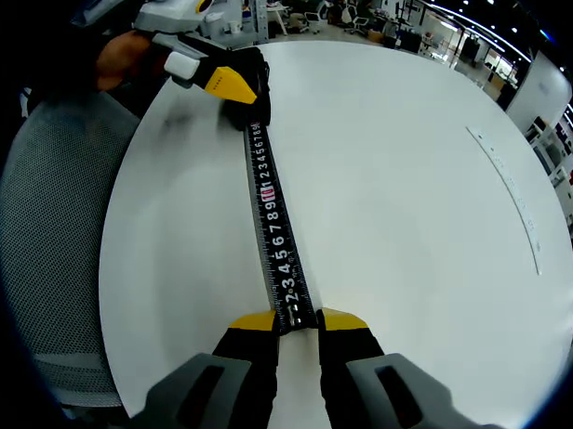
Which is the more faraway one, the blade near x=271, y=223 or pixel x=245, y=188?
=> Pixel x=245, y=188.
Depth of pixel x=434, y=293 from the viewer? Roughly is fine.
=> About 12cm.
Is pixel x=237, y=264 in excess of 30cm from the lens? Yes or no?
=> No.
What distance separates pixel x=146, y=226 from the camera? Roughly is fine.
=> About 16cm.
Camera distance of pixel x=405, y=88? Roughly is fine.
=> About 27cm.
